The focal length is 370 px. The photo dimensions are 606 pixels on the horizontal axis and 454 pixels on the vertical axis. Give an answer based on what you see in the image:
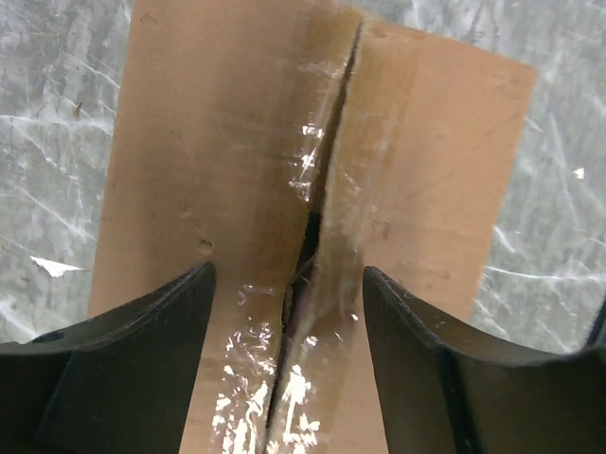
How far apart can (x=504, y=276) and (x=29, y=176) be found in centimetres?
33.9

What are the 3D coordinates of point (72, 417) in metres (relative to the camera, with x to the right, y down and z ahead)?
(-0.039, 0.032, 0.063)

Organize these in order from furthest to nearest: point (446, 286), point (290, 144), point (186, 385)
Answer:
point (446, 286) > point (290, 144) > point (186, 385)

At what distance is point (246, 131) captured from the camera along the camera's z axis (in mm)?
139

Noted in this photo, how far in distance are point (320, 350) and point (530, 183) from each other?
228mm

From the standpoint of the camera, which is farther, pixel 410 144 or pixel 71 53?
pixel 71 53

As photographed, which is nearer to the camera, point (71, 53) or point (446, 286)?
point (446, 286)

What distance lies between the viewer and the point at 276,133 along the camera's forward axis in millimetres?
141

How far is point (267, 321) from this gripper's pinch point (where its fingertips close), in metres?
0.022

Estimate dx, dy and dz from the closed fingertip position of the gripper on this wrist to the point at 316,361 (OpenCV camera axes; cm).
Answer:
(1.2, 3.9, 1.0)

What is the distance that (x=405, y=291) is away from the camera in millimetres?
113

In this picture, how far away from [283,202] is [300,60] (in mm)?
54

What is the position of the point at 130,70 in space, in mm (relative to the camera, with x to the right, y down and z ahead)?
(-59, -55, 127)

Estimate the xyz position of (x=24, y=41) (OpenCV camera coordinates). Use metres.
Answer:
(-0.157, -0.107, 0.208)

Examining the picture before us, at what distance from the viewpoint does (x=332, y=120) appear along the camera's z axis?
0.144 m

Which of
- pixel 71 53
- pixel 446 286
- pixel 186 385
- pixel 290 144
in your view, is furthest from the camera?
pixel 71 53

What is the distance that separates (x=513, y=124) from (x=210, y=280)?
0.142 metres

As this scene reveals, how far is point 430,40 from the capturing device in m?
0.145

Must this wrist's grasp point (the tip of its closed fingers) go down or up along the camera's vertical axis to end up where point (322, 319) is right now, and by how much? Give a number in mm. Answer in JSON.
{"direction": "down", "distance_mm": 20}

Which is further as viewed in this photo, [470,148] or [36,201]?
[36,201]

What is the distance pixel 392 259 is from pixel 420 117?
0.059 metres

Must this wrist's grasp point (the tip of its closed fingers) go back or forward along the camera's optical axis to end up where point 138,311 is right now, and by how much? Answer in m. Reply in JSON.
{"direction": "back", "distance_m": 0.056}

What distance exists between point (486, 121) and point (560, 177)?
0.183m

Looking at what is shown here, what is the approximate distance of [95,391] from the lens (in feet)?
0.218

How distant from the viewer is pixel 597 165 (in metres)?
0.293

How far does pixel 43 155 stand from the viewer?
219 mm

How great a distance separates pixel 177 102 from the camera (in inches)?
5.20
